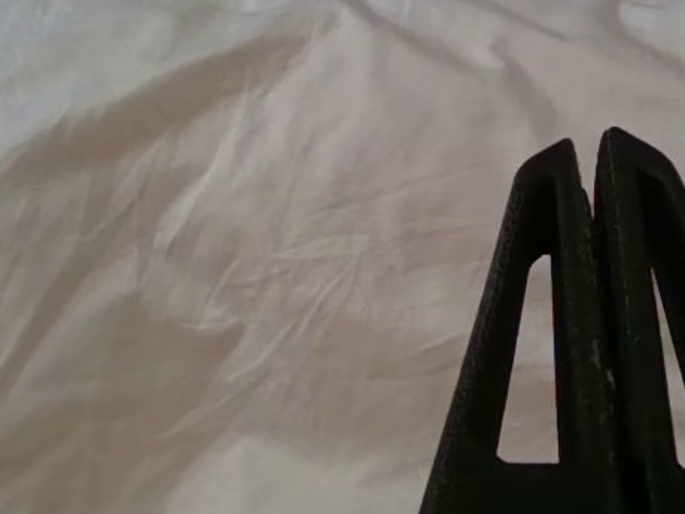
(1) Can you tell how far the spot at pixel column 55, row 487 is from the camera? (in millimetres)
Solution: about 369 millimetres
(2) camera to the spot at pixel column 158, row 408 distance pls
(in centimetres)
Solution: about 36.9 centimetres
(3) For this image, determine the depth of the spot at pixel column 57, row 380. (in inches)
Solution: about 14.5 inches
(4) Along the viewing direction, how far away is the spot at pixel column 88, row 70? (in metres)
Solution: about 0.388 metres
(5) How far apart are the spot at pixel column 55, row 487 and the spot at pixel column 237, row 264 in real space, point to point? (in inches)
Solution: about 4.0 inches
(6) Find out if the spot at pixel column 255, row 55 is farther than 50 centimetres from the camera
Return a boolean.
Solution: false
